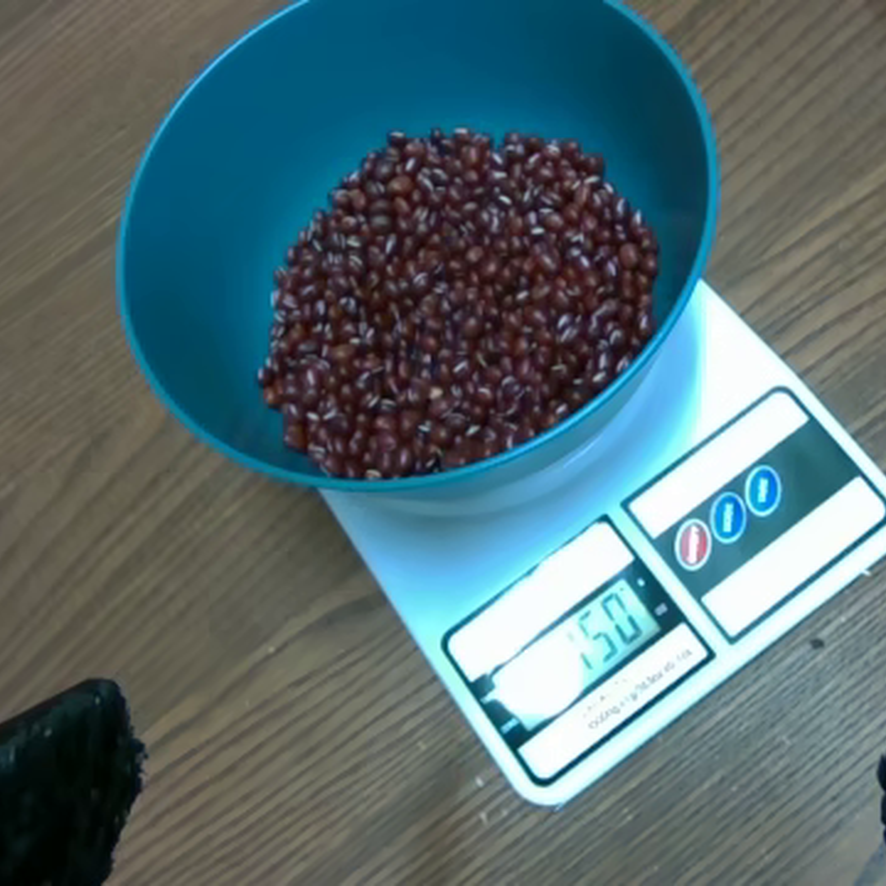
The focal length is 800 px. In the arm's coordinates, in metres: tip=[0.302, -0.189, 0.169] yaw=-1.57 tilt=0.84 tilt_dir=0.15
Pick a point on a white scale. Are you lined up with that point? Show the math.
White scale: pixel (591, 589)
Spot straight below the gripper: (608, 748)
Gap right in the picture ≈ -0.004 m
Gap up in the picture ≈ 0.047 m
Picture right, in the arm's axes = (cos(yaw), sin(yaw)) = (cos(-1.57), sin(-1.57)) = (0.001, -1.000)
Picture up, in the arm's axes = (-sin(yaw), cos(yaw)) = (1.000, 0.001)
Move = gap right × picture right + gap up × picture up = -0.004 × (0.001, -1.000) + 0.047 × (1.000, 0.001) = (0.047, 0.004) m
New position = tip + move = (0.302, -0.189) + (0.047, 0.004) = (0.349, -0.185) m
Distance to move = √(0.047² + 0.004²) = 0.047 m
Lined up (within 0.02 m)? 0.047 ≥ 0.02, so no
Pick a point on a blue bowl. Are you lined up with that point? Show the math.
Blue bowl: pixel (358, 70)
Spot straight below the gripper: (608, 748)
Gap right in the picture ≈ -0.073 m
Gap up in the picture ≈ 0.206 m
Picture right, in the arm's axes = (cos(yaw), sin(yaw)) = (cos(-1.57), sin(-1.57)) = (0.001, -1.000)
Picture up, in the arm's axes = (-sin(yaw), cos(yaw)) = (1.000, 0.001)
Move = gap right × picture right + gap up × picture up = -0.073 × (0.001, -1.000) + 0.206 × (1.000, 0.001) = (0.206, 0.073) m
New position = tip + move = (0.302, -0.189) + (0.206, 0.073) = (0.508, -0.116) m
Distance to move = √(0.206² + 0.073²) = 0.219 m
Lined up (within 0.02 m)? 0.219 ≥ 0.02, so no
